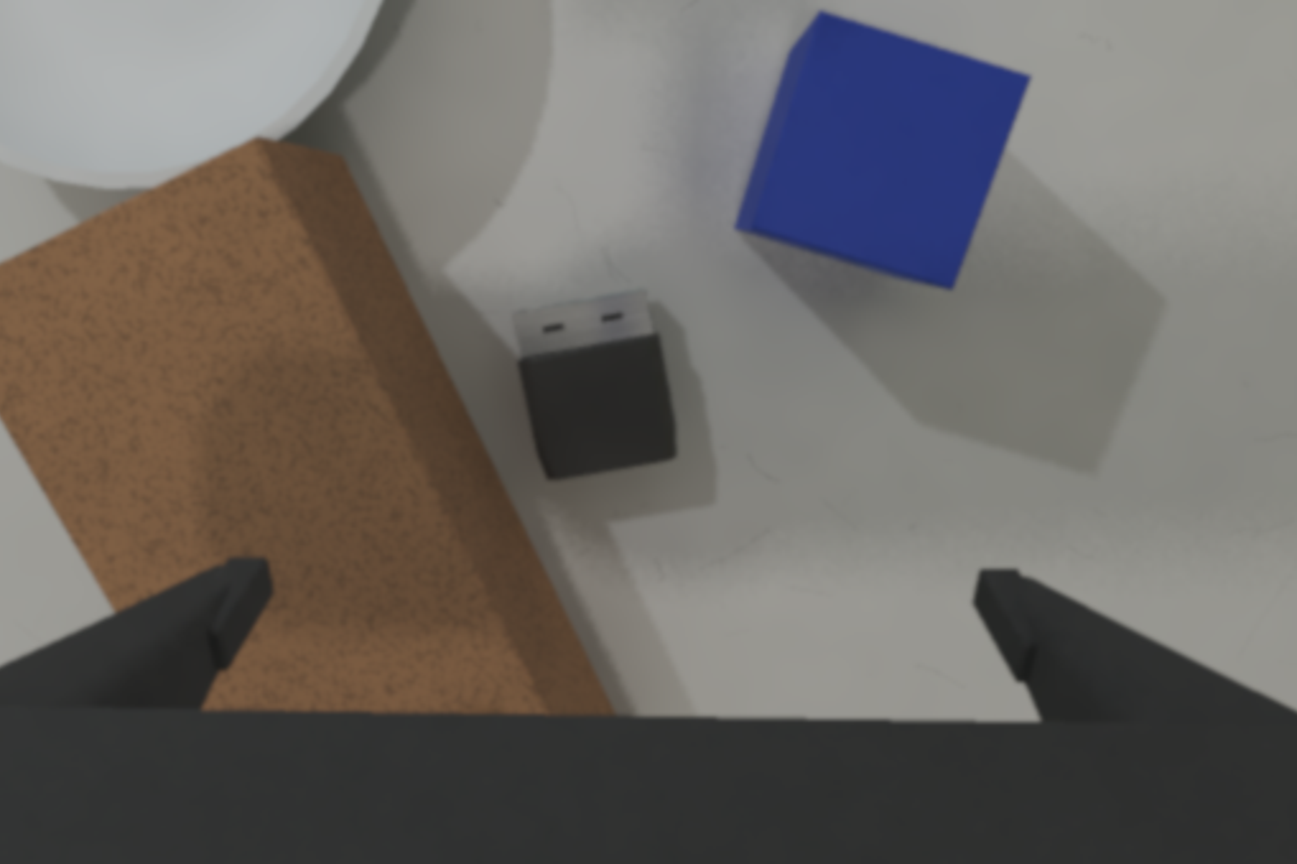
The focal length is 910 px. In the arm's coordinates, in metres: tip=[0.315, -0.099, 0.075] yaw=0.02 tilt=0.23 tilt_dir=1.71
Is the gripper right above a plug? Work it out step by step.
Plug: pixel (594, 386)
Going straight down, the gripper lands at: (633, 463)
Offset right in the picture ≈ -0.009 m
Offset up in the picture ≈ 0.020 m
Picture right, in the arm's axes = (cos(yaw), sin(yaw)) = (cos(0.02), sin(0.02)) = (1.000, 0.020)
Picture up, in the arm's axes = (-sin(yaw), cos(yaw)) = (-0.020, 1.000)
Move = offset right × picture right + offset up × picture up = -0.009 × (1.000, 0.020) + 0.020 × (-0.020, 1.000) = (-0.009, 0.020) m
Goal = tip + move = (0.315, -0.099) + (-0.009, 0.020) = (0.306, -0.079) m
Distance to move = √((-0.009)² + 0.020²) = 0.022 m
Lined up (within 0.02 m)? 0.022 ≥ 0.02, so no
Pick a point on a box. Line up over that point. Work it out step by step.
Box: pixel (273, 439)
Going straight down, the gripper lands at: (633, 463)
Offset right in the picture ≈ -0.066 m
Offset up in the picture ≈ 0.015 m
Picture right, in the arm's axes = (cos(yaw), sin(yaw)) = (cos(0.02), sin(0.02)) = (1.000, 0.020)
Picture up, in the arm's axes = (-sin(yaw), cos(yaw)) = (-0.020, 1.000)
Move = offset right × picture right + offset up × picture up = -0.066 × (1.000, 0.020) + 0.015 × (-0.020, 1.000) = (-0.066, 0.014) m
Goal = tip + move = (0.315, -0.099) + (-0.066, 0.014) = (0.249, -0.085) m
Distance to move = √((-0.066)² + 0.014²) = 0.067 m
Lined up before the move (within 0.02 m)? 0.067 ≥ 0.02, so no
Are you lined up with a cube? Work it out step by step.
Cube: pixel (880, 151)
Going straight down, the gripper lands at: (633, 463)
Offset right in the picture ≈ 0.042 m
Offset up in the picture ≈ 0.068 m
Picture right, in the arm's axes = (cos(yaw), sin(yaw)) = (cos(0.02), sin(0.02)) = (1.000, 0.020)
Picture up, in the arm's axes = (-sin(yaw), cos(yaw)) = (-0.020, 1.000)
Move = offset right × picture right + offset up × picture up = 0.042 × (1.000, 0.020) + 0.068 × (-0.020, 1.000) = (0.041, 0.069) m
Goal = tip + move = (0.315, -0.099) + (0.041, 0.069) = (0.356, -0.030) m
Distance to move = √(0.041² + 0.069²) = 0.080 m
Lined up (within 0.02 m)? 0.080 ≥ 0.02, so no
